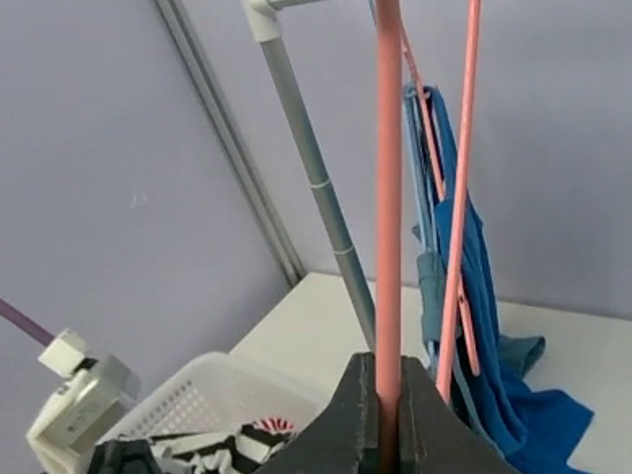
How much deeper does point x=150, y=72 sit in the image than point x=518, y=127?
Roughly 23.7 cm.

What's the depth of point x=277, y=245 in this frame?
Roughly 116.3 cm.

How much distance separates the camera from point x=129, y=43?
Roughly 94.7 cm.

